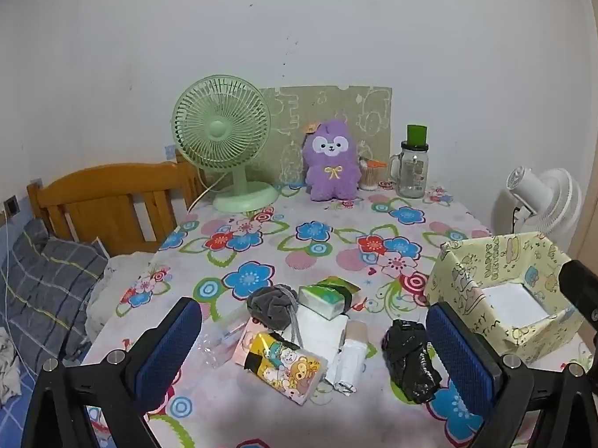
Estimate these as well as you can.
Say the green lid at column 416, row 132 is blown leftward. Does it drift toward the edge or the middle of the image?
the middle
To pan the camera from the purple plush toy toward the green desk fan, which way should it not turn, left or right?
right
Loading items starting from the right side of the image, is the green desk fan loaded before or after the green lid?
after
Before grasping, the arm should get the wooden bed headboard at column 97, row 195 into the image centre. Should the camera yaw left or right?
left
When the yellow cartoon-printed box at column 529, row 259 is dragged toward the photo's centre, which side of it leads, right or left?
left
